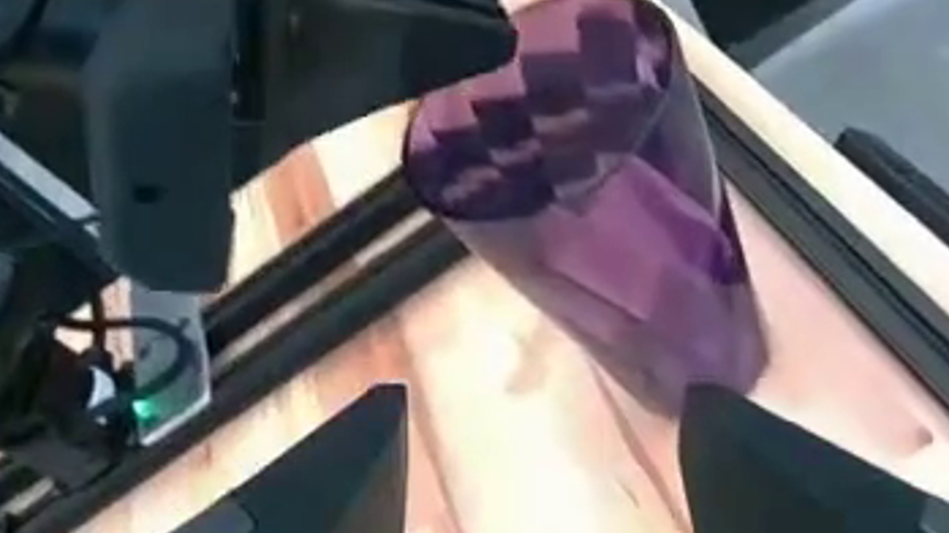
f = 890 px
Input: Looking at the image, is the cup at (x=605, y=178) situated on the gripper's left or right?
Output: right
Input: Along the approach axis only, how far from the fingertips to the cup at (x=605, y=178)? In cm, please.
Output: 13.9
